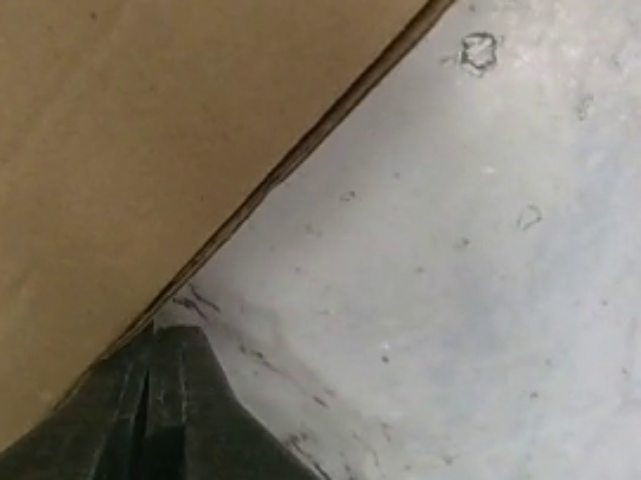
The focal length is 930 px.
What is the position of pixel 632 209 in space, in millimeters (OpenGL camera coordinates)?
(48, 5, -154)

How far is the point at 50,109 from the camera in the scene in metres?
0.106

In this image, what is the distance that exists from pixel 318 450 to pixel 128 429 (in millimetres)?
74

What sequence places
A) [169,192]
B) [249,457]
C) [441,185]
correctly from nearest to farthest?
[249,457]
[169,192]
[441,185]

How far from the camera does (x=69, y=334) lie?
0.393 feet

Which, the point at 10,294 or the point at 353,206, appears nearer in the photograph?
the point at 10,294

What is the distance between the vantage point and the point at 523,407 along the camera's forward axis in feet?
0.549

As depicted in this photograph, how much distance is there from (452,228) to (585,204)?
0.068 feet

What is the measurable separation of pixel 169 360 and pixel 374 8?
0.169 feet

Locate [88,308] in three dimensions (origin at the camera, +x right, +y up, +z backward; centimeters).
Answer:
(-3.0, -0.9, -11.8)

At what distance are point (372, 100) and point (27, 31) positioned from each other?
0.191 ft

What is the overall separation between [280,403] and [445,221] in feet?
0.141

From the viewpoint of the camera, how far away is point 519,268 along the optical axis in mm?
156

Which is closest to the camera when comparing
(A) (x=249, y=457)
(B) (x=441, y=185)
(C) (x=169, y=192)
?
(A) (x=249, y=457)

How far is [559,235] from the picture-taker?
155 mm

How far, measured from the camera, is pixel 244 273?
0.503ft

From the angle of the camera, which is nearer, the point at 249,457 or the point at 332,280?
the point at 249,457

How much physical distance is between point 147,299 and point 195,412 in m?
0.022

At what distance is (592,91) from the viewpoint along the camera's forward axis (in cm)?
14.6

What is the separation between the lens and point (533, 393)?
166 mm

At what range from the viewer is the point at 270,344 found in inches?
6.27

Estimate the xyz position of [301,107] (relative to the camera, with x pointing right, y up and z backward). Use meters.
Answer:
(-0.002, 0.015, -0.109)

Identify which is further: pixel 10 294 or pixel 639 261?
pixel 639 261
